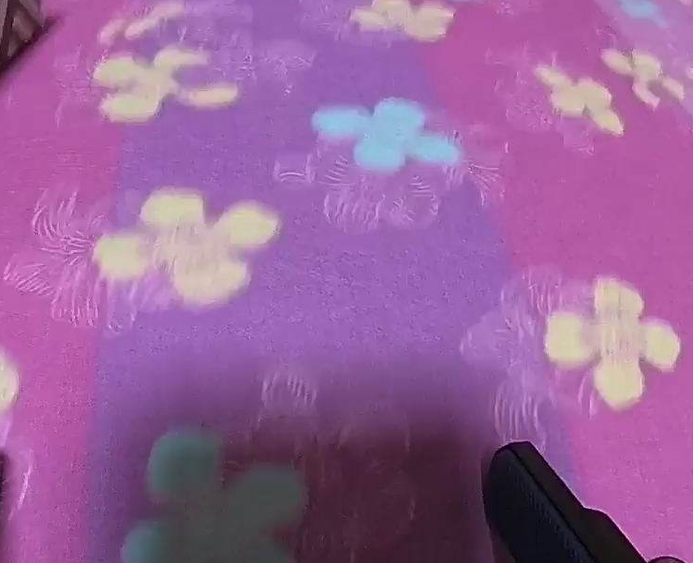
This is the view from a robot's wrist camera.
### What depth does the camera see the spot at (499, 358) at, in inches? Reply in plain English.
The spot at (499, 358) sits 5.5 inches from the camera.

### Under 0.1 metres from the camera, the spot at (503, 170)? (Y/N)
N

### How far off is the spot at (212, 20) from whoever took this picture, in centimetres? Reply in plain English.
In this image, the depth of the spot at (212, 20) is roughly 20.4 centimetres.

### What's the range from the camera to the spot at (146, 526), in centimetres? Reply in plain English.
The distance between the lens and the spot at (146, 526) is 10.3 centimetres.

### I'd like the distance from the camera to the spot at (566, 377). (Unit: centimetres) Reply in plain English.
Seen from the camera, the spot at (566, 377) lies at a depth of 13.9 centimetres.

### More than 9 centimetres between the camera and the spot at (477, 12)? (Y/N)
Y

